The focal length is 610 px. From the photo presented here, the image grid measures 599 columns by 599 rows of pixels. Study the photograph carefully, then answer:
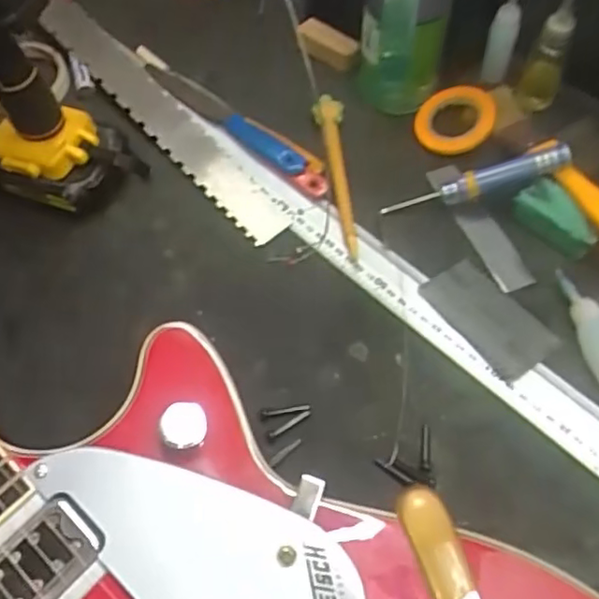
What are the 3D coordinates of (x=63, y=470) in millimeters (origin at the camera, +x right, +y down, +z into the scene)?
(-108, 78, 281)

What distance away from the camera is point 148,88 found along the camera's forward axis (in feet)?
1.715

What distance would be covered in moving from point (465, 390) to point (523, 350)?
46 mm

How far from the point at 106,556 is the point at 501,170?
352mm

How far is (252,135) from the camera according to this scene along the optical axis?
0.488 meters

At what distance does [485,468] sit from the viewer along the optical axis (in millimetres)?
362

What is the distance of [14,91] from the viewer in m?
0.399

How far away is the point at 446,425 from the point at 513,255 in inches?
5.41

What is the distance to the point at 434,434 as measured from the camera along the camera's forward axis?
37.5cm

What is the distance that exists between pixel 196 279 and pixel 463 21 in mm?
296

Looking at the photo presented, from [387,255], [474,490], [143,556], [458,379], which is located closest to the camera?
[143,556]

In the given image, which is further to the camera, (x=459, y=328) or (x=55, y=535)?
(x=459, y=328)

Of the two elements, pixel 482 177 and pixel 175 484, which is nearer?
pixel 175 484

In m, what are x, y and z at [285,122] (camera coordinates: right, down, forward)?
(-0.012, -0.160, 0.554)

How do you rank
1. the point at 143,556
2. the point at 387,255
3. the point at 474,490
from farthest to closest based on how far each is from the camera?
the point at 387,255, the point at 474,490, the point at 143,556

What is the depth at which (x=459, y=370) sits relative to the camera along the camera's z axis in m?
0.401

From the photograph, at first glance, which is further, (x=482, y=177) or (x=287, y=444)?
(x=482, y=177)

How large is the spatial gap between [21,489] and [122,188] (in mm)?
256

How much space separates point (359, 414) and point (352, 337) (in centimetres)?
5.5

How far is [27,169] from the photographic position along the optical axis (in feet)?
1.455

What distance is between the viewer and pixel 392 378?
401 millimetres

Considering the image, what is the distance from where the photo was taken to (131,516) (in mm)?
273

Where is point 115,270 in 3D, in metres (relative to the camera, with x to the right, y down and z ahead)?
(-0.131, -0.020, 0.437)
